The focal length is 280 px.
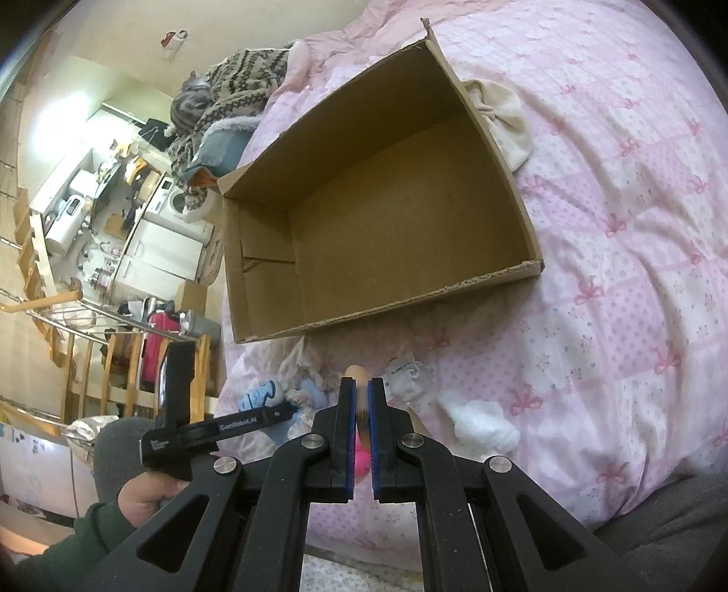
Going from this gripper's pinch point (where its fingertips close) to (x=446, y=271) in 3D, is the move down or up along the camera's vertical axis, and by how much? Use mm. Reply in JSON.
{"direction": "up", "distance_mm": 75}

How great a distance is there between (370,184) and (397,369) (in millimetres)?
195

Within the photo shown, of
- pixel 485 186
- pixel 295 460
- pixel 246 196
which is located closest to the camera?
pixel 295 460

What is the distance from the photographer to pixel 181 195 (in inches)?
92.78

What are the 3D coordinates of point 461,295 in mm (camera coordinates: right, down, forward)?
(82, -17, 223)

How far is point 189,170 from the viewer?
49.0 centimetres

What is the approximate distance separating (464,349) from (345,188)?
0.723ft

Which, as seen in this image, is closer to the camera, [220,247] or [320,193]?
[320,193]

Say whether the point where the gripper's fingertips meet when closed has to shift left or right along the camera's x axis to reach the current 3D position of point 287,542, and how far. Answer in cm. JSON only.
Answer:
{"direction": "left", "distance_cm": 1.6}

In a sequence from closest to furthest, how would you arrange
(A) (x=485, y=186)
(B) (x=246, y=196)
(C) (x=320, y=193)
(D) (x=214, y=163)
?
(A) (x=485, y=186)
(B) (x=246, y=196)
(C) (x=320, y=193)
(D) (x=214, y=163)

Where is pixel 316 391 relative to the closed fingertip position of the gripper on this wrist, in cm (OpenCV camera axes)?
(-4.7, 4.1, 14.6)

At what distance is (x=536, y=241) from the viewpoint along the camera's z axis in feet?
0.364

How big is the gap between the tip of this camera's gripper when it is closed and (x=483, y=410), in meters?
0.083

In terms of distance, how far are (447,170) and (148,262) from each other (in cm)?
272.2

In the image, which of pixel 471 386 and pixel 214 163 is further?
pixel 214 163

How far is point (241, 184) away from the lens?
273mm

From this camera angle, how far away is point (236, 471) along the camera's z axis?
0.063 metres

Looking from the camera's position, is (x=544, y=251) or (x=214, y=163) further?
(x=214, y=163)

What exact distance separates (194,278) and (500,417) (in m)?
2.848

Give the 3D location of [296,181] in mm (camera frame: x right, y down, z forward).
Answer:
(-78, -159, 299)

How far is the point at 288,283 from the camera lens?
345 mm

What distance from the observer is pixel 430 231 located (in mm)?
243

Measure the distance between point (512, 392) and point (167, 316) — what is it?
223.4 cm

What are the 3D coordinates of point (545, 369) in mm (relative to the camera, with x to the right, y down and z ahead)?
(122, 36, 156)

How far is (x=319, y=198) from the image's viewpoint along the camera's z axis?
328mm

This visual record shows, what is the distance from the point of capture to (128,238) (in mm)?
1818

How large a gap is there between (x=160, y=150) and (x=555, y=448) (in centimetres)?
362.5
